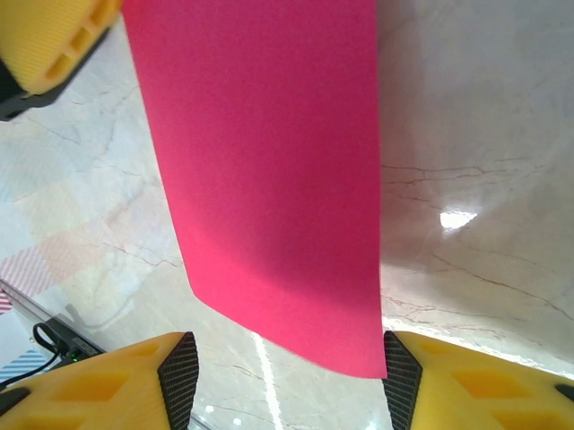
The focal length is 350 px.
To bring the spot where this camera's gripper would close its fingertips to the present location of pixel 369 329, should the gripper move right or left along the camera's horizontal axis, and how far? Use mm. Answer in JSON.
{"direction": "right", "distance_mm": 28}

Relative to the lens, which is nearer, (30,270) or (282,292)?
(282,292)

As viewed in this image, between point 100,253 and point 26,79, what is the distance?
16.1cm

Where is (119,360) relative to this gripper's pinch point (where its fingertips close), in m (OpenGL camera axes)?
(-0.036, 0.005, 0.020)

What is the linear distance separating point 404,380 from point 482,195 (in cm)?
4.6

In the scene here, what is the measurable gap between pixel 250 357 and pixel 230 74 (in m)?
0.139

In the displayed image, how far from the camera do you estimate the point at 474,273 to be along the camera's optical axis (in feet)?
0.300

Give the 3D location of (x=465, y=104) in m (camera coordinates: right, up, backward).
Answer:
(0.039, 0.024, -0.076)

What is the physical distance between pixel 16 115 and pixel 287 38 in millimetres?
96

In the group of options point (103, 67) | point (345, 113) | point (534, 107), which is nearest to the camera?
point (534, 107)

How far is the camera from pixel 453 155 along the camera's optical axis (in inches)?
3.22

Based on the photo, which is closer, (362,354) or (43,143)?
(362,354)

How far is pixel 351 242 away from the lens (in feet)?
0.355

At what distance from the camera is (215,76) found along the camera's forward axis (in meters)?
0.110

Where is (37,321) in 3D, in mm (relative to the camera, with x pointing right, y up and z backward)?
(-360, -154, -512)

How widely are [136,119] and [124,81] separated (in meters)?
0.015

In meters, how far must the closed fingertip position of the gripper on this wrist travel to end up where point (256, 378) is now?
0.111

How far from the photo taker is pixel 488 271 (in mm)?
89

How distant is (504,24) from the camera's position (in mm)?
66

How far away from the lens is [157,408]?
6.8cm

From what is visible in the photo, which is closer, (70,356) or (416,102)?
(416,102)

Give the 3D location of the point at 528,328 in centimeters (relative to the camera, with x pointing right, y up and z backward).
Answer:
(6.3, -2.9, -9.0)

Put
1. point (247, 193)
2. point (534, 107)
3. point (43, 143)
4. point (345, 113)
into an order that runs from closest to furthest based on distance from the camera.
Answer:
point (534, 107) < point (345, 113) < point (247, 193) < point (43, 143)

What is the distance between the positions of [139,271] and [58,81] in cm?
12.8

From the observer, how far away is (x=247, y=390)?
203mm

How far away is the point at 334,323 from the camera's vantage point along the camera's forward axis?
0.423 feet

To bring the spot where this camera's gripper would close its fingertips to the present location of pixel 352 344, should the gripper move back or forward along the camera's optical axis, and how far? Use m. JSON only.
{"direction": "forward", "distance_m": 0.036}
